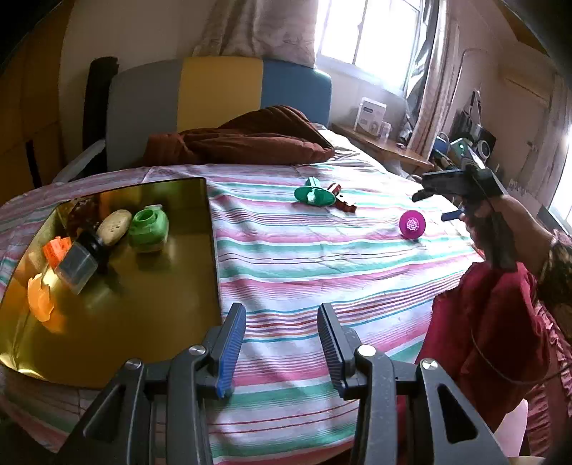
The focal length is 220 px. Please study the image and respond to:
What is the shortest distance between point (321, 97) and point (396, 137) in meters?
0.911

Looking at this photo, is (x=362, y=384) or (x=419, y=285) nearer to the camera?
(x=362, y=384)

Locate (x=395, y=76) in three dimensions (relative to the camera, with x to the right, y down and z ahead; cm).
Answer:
(88.8, -134.8, 113.6)

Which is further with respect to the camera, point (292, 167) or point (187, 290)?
point (292, 167)

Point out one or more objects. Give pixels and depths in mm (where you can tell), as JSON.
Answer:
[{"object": "green jar", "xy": [148, 230], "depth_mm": 219}, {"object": "bed", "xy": [304, 271], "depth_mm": 263}, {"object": "dark-capped container", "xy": [80, 259]}, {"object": "magenta cup", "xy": [412, 225], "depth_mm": 378}, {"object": "gold tray", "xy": [211, 258], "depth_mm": 249}]

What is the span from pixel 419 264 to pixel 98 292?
1.525ft

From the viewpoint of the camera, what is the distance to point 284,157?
507mm

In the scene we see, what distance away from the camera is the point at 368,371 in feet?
0.218

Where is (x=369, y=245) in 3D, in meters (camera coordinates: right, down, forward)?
(0.141, -0.007, 0.334)

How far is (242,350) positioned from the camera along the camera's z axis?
0.172 metres

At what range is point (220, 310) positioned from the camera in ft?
0.656

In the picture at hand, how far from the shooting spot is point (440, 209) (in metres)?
0.556

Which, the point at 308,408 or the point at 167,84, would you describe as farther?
the point at 167,84

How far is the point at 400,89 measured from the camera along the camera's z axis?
3.952 feet

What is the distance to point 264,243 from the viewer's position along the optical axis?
11.25 inches

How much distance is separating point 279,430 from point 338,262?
215 millimetres

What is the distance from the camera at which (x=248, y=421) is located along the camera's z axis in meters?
0.129

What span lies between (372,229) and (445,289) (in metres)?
0.171
